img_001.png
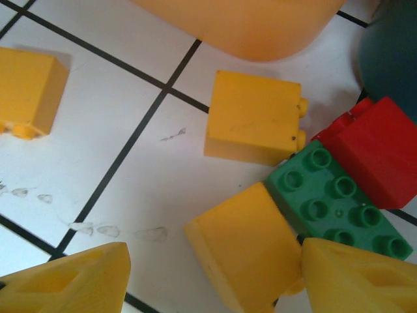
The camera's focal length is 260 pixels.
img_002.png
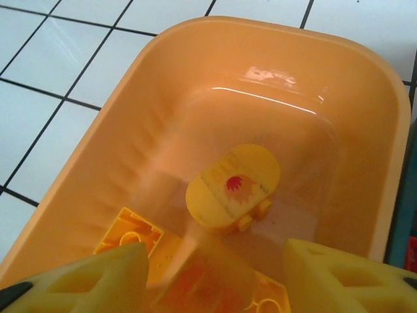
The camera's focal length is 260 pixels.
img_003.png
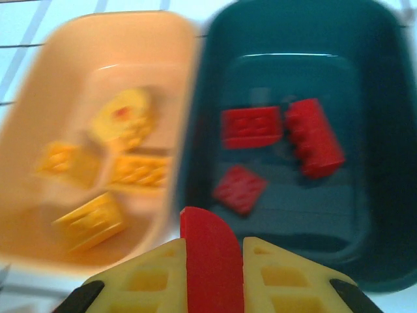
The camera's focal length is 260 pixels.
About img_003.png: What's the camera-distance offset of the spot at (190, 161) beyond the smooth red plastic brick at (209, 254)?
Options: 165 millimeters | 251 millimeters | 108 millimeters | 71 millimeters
108 millimeters
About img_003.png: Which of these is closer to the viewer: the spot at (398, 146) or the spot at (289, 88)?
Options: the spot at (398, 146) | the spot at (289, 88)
the spot at (398, 146)
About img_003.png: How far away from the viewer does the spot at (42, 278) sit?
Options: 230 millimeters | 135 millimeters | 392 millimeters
230 millimeters
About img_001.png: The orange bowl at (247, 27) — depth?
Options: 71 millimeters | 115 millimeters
115 millimeters
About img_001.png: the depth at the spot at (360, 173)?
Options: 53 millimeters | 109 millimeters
109 millimeters
